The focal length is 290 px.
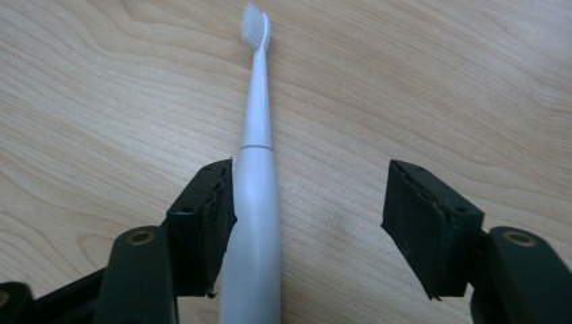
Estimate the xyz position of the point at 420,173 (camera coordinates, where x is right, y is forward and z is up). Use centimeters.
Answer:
(4.0, 8.7, -0.4)

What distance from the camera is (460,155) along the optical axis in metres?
0.156

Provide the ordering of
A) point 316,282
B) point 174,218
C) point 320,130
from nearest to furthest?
1. point 174,218
2. point 316,282
3. point 320,130

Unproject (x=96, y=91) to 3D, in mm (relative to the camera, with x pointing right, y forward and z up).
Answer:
(-104, 161, 39)

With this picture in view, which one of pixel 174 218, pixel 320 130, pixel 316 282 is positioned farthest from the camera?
pixel 320 130

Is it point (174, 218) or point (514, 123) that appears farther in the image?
point (514, 123)

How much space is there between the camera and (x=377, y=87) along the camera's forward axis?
0.546 ft

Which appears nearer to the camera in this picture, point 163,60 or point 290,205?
point 290,205

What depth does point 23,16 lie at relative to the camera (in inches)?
6.82

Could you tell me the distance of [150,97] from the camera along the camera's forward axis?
161 millimetres

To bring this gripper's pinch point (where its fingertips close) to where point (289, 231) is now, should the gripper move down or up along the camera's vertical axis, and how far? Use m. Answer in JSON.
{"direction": "down", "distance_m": 0.027}

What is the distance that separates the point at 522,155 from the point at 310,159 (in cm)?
11.5

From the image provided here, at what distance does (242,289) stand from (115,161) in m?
0.092

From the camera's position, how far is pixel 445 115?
0.533ft

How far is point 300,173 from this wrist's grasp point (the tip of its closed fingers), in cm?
3.8

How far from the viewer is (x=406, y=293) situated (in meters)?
0.135

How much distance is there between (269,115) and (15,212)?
13.2cm

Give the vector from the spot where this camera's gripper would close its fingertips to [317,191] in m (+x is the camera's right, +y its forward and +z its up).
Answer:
(0.007, 0.036, -0.008)

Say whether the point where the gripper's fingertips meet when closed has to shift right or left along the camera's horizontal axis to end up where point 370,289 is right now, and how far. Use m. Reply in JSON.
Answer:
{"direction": "right", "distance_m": 0.030}

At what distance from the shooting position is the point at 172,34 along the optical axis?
17.3 cm

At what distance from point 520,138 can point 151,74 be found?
20.7 centimetres

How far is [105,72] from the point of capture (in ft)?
0.539

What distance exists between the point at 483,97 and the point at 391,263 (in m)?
0.109

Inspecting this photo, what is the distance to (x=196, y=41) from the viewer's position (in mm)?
172

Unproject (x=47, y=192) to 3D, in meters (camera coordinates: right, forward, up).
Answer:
(-0.118, 0.144, -0.015)

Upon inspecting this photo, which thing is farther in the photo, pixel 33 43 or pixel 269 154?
pixel 33 43
